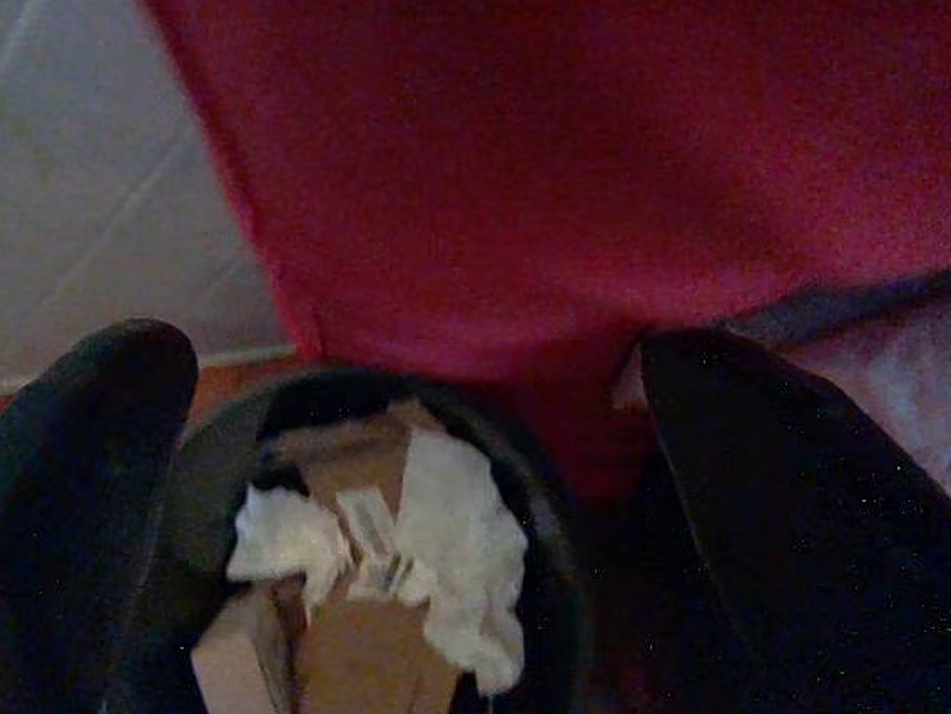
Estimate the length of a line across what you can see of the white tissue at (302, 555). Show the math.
Physical size ≈ 9.2 cm
Edge pixels: (236, 521), (339, 574)
Size in the image = √((339 - 236)² + (574 - 521)²) = 116 px
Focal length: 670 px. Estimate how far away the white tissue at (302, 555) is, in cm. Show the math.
Distance from the camera = focal length · physical size / size in the image = 670 · 9.2 / 116 = 53.1 cm
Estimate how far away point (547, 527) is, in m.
0.428
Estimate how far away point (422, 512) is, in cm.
48.1
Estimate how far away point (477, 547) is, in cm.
45.7
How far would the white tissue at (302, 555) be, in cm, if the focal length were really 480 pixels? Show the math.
Distance from the camera = focal length · physical size / size in the image = 480 · 9.2 / 116 = 38.1 cm
